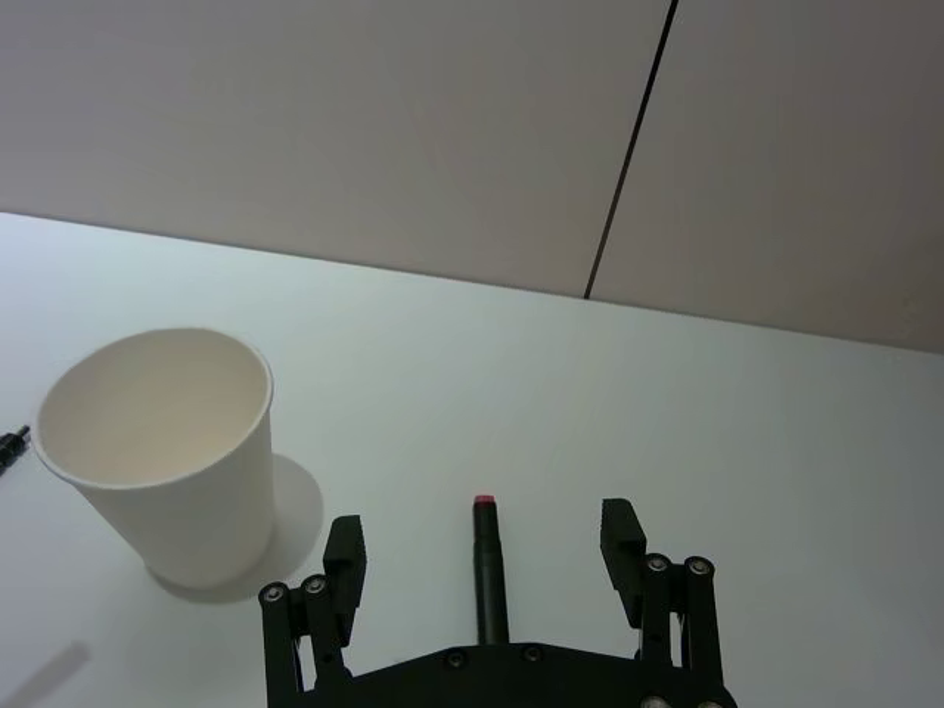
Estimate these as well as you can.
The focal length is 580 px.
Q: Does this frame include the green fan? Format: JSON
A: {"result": false}
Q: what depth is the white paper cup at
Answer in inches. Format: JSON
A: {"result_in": 11.3}
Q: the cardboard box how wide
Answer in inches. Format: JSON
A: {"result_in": null}
